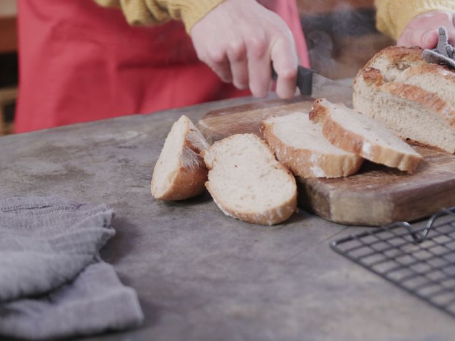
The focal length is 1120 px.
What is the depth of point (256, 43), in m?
1.18
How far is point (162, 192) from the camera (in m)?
1.03
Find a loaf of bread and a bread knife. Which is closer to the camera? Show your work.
Loaf of bread: at (425, 100), depth: about 108.9 cm
Bread knife: at (319, 85), depth: about 122.6 cm
Comparison: 108.9 < 122.6
Closer: loaf of bread
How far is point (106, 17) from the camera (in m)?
1.42
